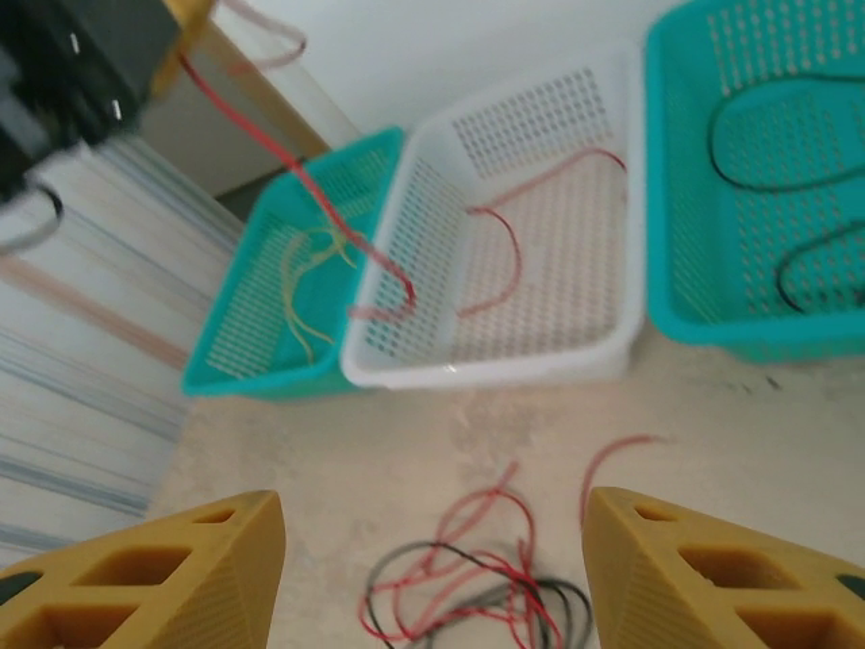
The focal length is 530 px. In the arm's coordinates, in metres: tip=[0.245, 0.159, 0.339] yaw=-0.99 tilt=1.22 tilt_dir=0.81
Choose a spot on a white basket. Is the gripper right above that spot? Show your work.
White basket: at (569, 325)
Going straight down, the gripper lands: below the picture
Error right in the picture ~ -0.053 m
Error up in the picture ~ 0.273 m
Picture right, in the arm's axes = (cos(yaw), sin(yaw)) = (cos(-0.99), sin(-0.99)) = (0.549, -0.836)
Picture up, in the arm's axes = (-sin(yaw), cos(yaw)) = (0.836, 0.549)
Move = error right * picture right + error up * picture up = -0.053 * (0.549, -0.836) + 0.273 * (0.836, 0.549) = (0.199, 0.194) m
New position = tip + move = (0.245, 0.159) + (0.199, 0.194) = (0.444, 0.353) m
Distance to move = sqrt(0.199**2 + 0.194**2) = 0.278 m
Lined up (within 0.02 m)? 0.278 >= 0.02, so no
